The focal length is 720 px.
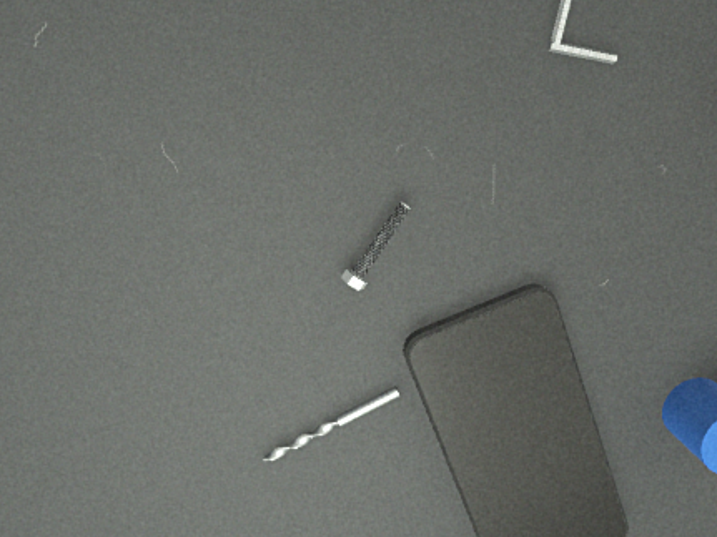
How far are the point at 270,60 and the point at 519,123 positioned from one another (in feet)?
0.339

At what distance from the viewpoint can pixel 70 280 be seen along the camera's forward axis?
0.286 m

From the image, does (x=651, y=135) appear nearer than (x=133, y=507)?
Yes

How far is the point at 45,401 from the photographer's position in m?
0.300

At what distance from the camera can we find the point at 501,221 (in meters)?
0.303

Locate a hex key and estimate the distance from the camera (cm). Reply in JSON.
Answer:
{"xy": [564, 10], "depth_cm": 27.6}

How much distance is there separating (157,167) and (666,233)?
217 millimetres

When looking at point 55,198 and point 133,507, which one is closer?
point 55,198

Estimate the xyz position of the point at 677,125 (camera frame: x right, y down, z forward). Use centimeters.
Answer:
(13.3, -6.0, 30.1)

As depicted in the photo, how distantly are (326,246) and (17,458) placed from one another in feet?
0.529

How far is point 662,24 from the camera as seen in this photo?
28.7cm

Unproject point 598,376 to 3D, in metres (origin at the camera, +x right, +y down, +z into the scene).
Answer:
(0.109, 0.049, 0.332)

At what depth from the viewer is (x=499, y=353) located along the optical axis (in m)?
0.312

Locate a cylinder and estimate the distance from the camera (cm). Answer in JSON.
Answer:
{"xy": [714, 426], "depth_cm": 31.0}

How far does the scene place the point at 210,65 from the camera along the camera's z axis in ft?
0.880

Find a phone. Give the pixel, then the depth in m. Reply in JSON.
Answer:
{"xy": [518, 431], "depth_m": 0.326}

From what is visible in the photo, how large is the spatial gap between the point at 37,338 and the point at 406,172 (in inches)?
6.52

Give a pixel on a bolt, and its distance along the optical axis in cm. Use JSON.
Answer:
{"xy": [375, 248], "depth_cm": 29.2}

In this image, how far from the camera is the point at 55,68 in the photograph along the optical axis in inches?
10.28

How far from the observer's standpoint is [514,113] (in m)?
0.290
